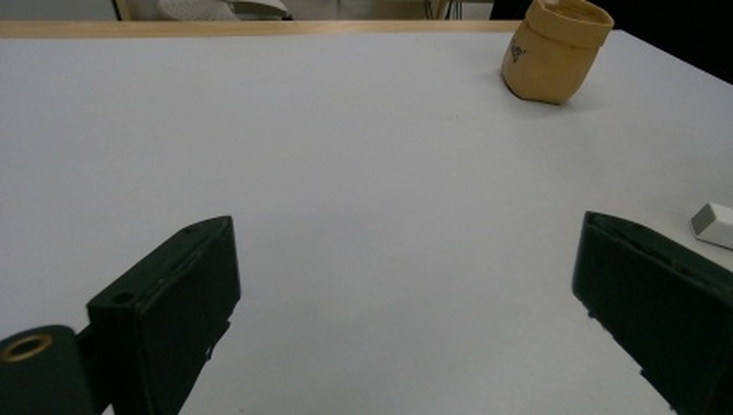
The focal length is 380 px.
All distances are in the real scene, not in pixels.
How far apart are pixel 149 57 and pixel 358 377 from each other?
308 millimetres

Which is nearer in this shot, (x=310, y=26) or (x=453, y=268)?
(x=453, y=268)

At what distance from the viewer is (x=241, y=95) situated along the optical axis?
0.953 feet

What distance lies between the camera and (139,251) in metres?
0.18

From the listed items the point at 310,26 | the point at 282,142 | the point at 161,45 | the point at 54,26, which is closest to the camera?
the point at 282,142

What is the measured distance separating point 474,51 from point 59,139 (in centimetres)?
39.3

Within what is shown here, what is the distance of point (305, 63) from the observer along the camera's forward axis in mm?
345

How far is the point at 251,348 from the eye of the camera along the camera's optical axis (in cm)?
15.5

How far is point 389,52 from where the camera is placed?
1.275ft

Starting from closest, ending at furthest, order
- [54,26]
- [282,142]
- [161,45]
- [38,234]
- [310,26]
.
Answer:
1. [38,234]
2. [282,142]
3. [161,45]
4. [54,26]
5. [310,26]

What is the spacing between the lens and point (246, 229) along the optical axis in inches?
7.84

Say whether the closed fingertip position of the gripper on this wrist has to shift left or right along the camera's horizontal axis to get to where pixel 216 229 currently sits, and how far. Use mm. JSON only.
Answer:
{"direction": "left", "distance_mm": 42}

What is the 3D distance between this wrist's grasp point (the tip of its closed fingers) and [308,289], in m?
0.08

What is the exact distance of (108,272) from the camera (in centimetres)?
17.0

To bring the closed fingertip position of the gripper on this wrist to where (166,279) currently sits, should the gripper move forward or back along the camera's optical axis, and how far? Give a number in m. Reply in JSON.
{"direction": "back", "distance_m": 0.049}

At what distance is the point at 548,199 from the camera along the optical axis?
0.831ft

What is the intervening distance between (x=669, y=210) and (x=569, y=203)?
0.08 meters

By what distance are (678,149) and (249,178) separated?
363 millimetres

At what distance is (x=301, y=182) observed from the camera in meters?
0.23

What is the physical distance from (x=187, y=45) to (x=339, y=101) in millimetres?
155

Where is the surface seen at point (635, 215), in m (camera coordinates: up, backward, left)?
(-0.005, -0.254, -0.183)

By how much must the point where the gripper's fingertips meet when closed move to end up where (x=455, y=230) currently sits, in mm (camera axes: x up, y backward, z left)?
(-6, -107, -42)

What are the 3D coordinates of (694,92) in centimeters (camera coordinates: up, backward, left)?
(13.4, -43.2, -38.0)

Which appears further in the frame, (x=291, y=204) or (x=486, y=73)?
(x=486, y=73)

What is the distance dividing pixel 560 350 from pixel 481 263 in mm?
55

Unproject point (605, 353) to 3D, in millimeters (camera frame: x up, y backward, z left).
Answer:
(-69, -176, -113)

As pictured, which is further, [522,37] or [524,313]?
[522,37]
